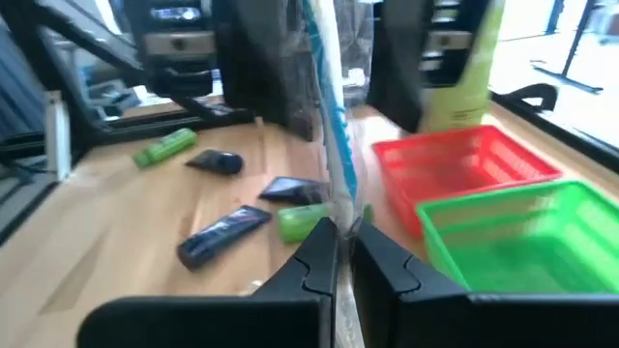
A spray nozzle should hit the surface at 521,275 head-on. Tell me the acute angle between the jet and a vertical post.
roughly 0°
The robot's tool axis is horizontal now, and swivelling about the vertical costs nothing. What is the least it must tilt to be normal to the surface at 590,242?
roughly 12°
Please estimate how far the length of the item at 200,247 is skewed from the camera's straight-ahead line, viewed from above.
roughly 35°
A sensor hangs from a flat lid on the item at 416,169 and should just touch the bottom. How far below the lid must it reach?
roughly 54 mm
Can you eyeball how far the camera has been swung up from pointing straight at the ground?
roughly 56°
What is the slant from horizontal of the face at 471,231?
roughly 77°
